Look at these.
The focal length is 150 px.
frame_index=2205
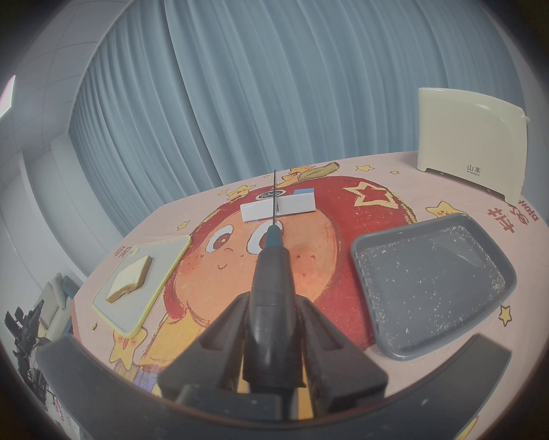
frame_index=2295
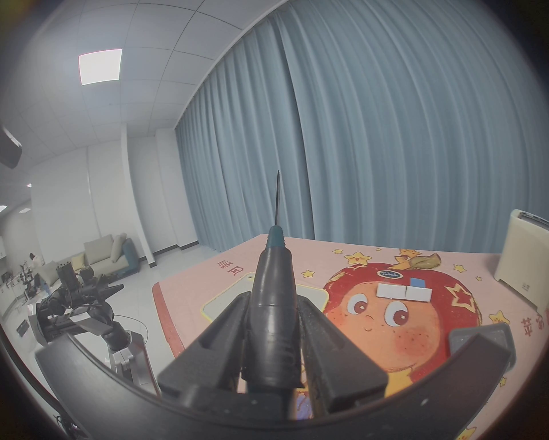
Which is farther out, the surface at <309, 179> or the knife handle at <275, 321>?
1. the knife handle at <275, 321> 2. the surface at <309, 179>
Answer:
2
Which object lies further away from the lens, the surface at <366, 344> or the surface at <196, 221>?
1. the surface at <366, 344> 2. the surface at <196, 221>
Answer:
2
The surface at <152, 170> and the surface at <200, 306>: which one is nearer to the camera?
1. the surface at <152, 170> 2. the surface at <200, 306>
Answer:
2
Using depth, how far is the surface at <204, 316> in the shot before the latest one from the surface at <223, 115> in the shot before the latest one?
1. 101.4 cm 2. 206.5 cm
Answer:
1
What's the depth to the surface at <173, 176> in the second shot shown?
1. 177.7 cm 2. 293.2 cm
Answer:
2
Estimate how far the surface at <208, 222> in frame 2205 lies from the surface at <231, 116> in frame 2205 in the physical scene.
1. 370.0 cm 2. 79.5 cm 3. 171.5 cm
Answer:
2
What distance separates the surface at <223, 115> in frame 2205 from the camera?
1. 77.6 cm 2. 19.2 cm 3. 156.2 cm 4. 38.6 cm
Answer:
1
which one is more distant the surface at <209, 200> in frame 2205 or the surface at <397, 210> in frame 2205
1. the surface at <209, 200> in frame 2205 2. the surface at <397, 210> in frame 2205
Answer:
1
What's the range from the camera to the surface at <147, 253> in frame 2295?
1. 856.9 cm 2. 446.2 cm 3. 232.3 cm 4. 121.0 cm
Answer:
3
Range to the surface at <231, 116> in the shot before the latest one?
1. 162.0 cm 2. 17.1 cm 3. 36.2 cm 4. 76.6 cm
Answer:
4
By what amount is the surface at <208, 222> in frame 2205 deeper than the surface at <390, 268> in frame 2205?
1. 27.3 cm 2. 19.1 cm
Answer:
2
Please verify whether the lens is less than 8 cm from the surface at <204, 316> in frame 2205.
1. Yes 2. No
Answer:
2
